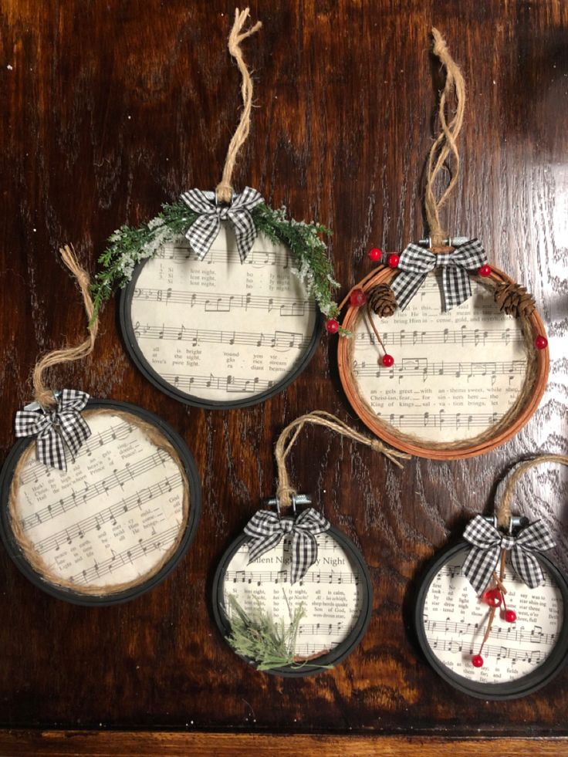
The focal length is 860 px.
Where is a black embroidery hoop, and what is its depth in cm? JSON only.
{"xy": [185, 395], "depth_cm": 45.3}
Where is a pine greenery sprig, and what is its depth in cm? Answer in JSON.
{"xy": [181, 221], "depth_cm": 44.5}
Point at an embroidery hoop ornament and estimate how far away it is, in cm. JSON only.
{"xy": [483, 275], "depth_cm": 44.1}
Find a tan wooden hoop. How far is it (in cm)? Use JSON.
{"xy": [417, 446], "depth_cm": 45.0}
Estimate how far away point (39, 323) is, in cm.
46.8
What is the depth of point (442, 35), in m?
0.457
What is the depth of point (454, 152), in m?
0.449
